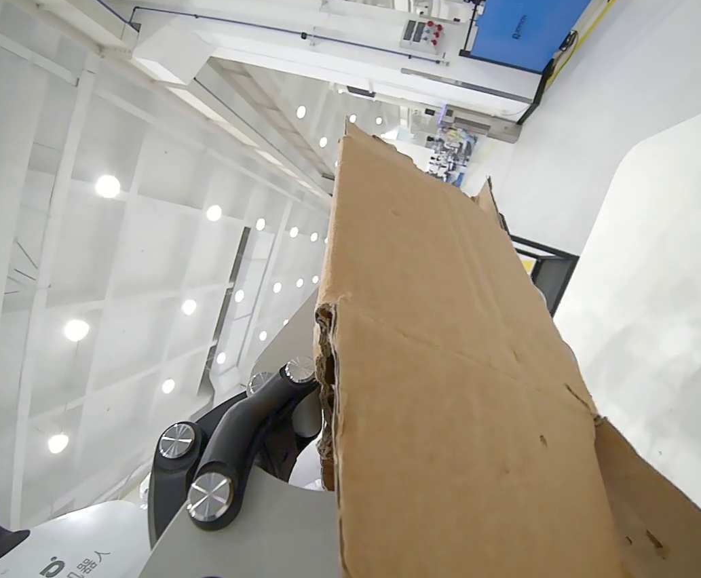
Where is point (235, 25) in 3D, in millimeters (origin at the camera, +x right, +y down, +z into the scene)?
(-1177, -2606, 3014)

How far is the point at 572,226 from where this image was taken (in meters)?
2.110

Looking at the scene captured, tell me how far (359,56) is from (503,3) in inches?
57.99

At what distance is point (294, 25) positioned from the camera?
3094mm

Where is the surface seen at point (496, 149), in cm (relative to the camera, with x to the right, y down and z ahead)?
(198.7, -194.6, 450.6)

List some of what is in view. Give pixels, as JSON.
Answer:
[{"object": "carton", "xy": [446, 368]}]

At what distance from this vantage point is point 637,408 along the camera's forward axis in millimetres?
346

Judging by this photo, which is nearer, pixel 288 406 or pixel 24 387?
pixel 288 406

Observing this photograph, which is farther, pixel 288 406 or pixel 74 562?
pixel 74 562

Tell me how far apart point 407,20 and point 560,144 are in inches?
79.90

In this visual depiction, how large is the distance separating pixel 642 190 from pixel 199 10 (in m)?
4.063

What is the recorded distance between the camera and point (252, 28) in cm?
304.5

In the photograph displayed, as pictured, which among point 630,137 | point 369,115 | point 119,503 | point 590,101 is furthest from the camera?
point 369,115

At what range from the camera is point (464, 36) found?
3.335 m

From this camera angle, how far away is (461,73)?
340.1 cm

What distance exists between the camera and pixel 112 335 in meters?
3.427

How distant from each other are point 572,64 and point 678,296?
12.737ft

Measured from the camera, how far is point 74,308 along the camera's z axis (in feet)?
9.914
